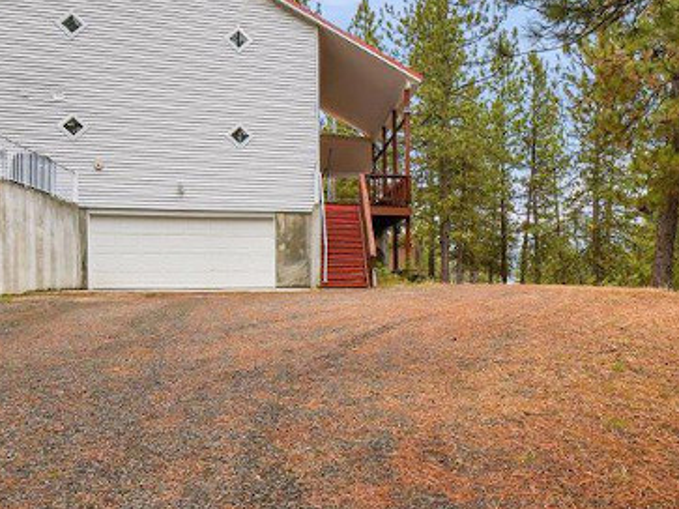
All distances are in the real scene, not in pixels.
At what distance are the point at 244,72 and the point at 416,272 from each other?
9349 mm

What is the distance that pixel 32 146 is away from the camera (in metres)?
15.1

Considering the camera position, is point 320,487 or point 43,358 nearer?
point 320,487

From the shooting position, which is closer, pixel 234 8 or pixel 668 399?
pixel 668 399

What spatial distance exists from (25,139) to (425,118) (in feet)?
43.7

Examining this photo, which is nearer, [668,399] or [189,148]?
[668,399]

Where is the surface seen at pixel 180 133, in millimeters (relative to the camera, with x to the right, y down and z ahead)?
(-3339, -2645, 15534)

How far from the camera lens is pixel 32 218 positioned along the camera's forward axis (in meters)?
12.7

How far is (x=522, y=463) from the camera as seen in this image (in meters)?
3.20

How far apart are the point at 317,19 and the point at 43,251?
25.1ft

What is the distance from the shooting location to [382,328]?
6903mm

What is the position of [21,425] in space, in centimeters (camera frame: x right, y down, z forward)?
(-187, 106, 432)

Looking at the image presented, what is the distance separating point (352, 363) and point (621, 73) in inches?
325

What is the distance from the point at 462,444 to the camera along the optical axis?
3.51 metres

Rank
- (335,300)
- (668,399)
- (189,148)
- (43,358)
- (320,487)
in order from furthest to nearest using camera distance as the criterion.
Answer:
1. (189,148)
2. (335,300)
3. (43,358)
4. (668,399)
5. (320,487)

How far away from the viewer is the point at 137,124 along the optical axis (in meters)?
15.4

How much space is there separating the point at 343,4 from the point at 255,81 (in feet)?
46.3

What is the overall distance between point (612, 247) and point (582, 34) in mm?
25371

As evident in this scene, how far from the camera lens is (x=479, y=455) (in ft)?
11.0

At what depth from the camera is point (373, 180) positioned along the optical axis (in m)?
18.5

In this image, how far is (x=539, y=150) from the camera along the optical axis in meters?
27.0

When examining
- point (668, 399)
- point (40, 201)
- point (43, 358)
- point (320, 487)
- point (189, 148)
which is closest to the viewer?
point (320, 487)

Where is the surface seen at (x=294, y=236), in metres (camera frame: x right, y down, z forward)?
(-0.90, -0.38, 15.86)
